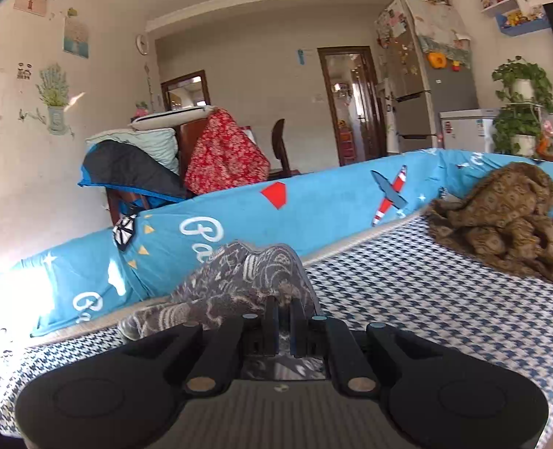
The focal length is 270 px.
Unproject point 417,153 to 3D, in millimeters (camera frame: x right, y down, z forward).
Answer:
(412, -213, 709)

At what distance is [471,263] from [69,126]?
186.8cm

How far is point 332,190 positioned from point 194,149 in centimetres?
93.6

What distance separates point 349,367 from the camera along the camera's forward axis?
60 mm

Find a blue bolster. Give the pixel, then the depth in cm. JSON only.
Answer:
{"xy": [315, 208], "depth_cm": 59.9}

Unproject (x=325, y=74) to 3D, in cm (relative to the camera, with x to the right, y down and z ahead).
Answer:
(71.0, -223.0, 358.1)

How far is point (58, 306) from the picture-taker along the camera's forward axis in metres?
0.428

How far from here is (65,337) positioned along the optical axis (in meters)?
0.395

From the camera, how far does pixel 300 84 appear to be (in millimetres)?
3589

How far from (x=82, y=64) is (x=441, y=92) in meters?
2.627

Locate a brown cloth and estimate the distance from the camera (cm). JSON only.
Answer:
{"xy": [499, 219], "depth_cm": 37.9}

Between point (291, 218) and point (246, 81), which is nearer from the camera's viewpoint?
point (291, 218)

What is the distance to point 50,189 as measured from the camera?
101.6cm

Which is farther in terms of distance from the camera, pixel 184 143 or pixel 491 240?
pixel 184 143

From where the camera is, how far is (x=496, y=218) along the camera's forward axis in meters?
0.389

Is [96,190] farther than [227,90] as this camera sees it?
No

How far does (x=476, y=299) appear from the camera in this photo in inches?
12.68

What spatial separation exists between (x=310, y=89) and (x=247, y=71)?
939 mm

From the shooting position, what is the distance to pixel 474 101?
1700 mm
